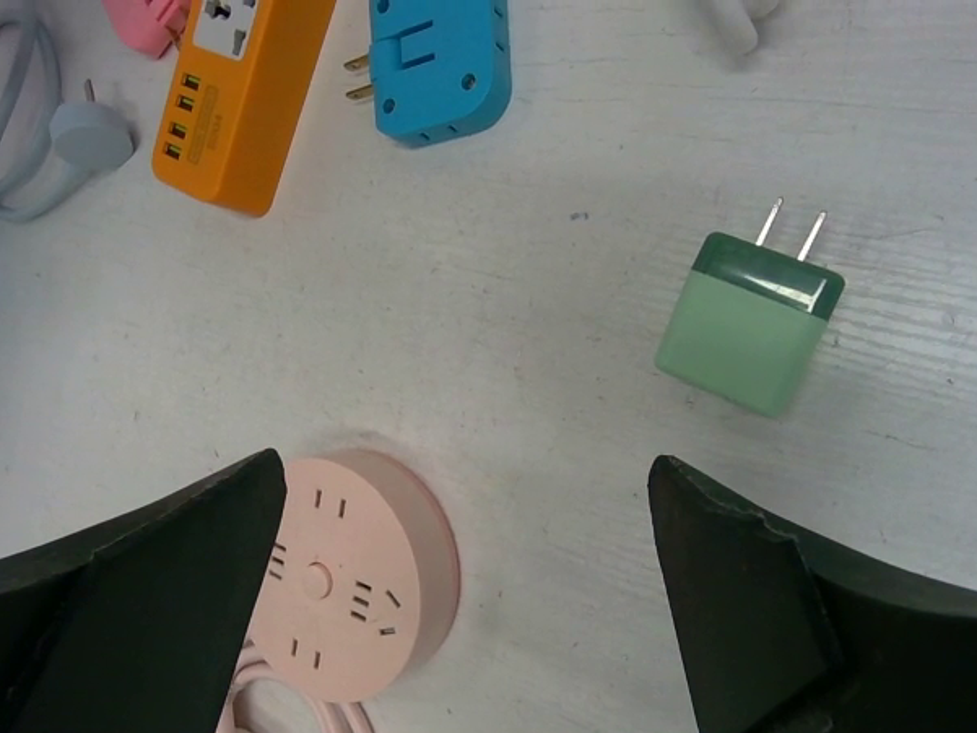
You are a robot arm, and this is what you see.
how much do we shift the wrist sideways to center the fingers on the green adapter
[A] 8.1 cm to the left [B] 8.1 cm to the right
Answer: [B]
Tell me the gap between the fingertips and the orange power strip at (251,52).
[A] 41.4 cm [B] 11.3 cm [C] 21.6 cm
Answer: [C]
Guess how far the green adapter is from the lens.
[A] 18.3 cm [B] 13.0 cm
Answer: [A]
